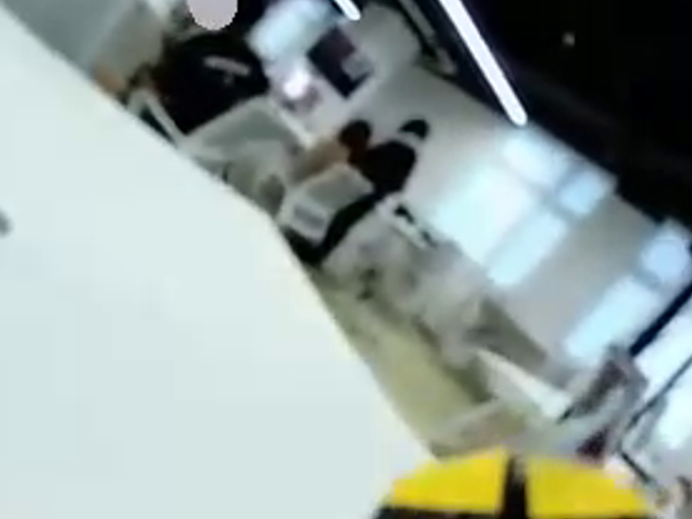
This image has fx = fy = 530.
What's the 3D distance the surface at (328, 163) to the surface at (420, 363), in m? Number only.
1.89
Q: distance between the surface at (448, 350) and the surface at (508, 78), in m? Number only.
2.74
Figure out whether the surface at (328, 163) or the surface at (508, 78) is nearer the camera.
surface at (328, 163)
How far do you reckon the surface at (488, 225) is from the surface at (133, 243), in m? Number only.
4.64
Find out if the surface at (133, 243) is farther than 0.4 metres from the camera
Yes
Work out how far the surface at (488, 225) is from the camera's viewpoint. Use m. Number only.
4.96
